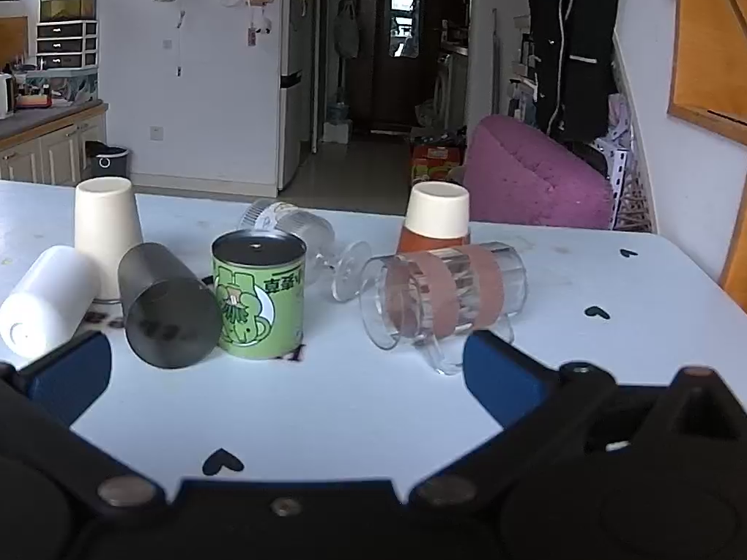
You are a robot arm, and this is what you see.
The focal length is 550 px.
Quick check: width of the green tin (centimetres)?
It's about 6.5 cm across.
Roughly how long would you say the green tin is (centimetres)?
Maybe 10.1 cm.
